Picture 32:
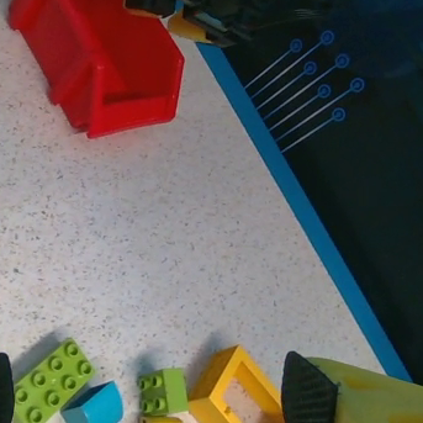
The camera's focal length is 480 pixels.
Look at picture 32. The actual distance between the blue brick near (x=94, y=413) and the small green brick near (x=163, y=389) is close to 2.5 inches.
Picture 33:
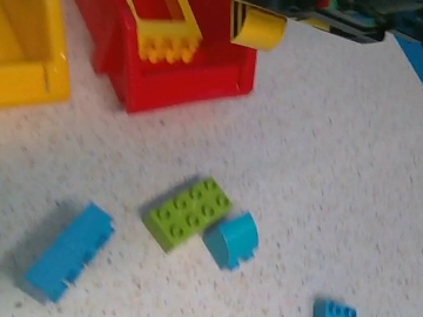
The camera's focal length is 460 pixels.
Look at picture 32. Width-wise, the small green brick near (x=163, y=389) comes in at 1.5 inches.
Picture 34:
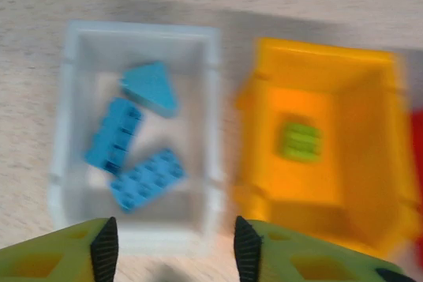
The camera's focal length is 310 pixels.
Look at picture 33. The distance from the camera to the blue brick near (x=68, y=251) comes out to 11.1 inches.
